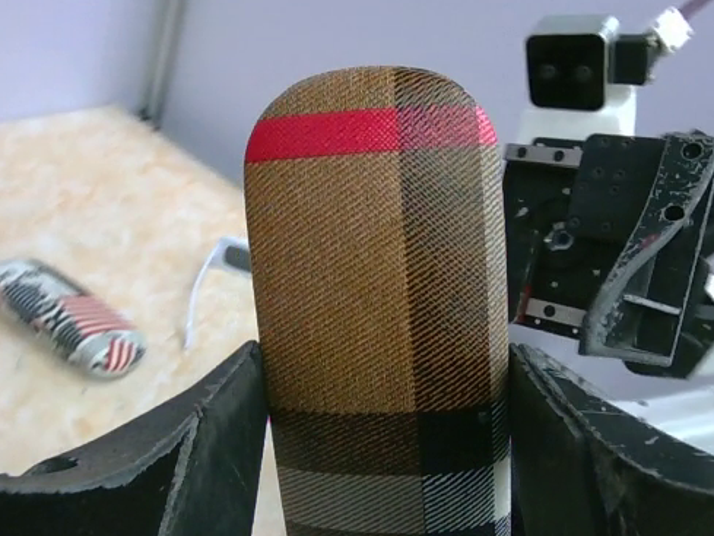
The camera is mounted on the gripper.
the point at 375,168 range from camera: 0.119m
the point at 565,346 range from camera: 0.792m
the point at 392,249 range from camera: 0.120m
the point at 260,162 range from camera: 0.127m
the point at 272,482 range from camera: 0.502m
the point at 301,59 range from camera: 0.823m
